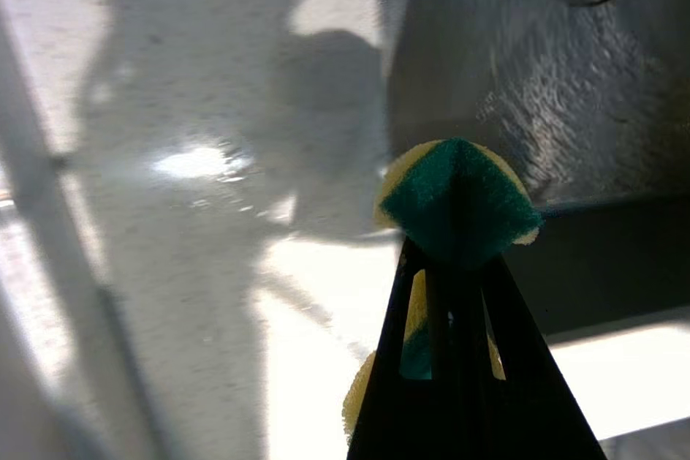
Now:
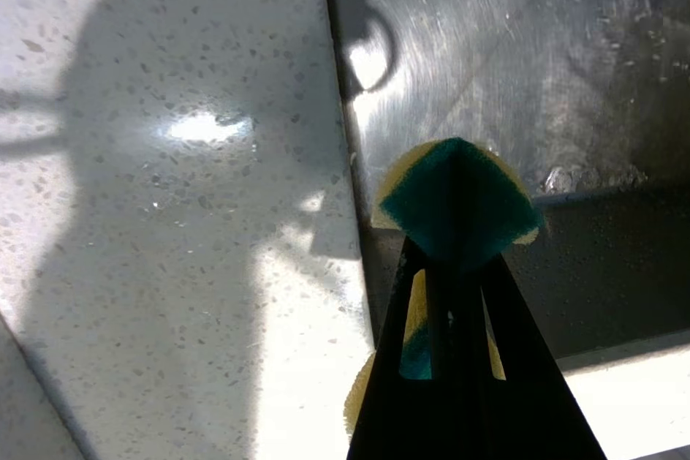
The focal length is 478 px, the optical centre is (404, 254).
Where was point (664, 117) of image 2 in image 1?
[641, 137]
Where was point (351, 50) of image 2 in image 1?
hidden
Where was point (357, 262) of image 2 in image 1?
[385, 230]
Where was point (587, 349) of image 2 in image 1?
[576, 327]
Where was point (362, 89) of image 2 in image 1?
hidden
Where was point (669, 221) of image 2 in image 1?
[650, 226]
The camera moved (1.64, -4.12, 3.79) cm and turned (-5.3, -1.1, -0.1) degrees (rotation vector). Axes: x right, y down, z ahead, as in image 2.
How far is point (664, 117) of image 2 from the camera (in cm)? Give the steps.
Same point in image 1: (641, 137)
Lens distortion: small
Without the rotation = (641, 137) rotated by (5.3, 1.1, 0.1) degrees = (660, 88)
Disparity in y = 88 - 117 = -29 px
Pixels from centre = 88 - 254 = -166 px
Depth = (focal length · move down - pixels from centre · move ahead) / disparity = (478 · (-4.12) - (-166) · 3.79) / (-29) = (-1969.36 - (-629.14)) / (-29) = -1340.22 / (-29) = 46.2 cm
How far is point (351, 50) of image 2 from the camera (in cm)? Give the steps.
Same point in image 1: hidden, so can't triangulate
Depth ≈ 38.4 cm
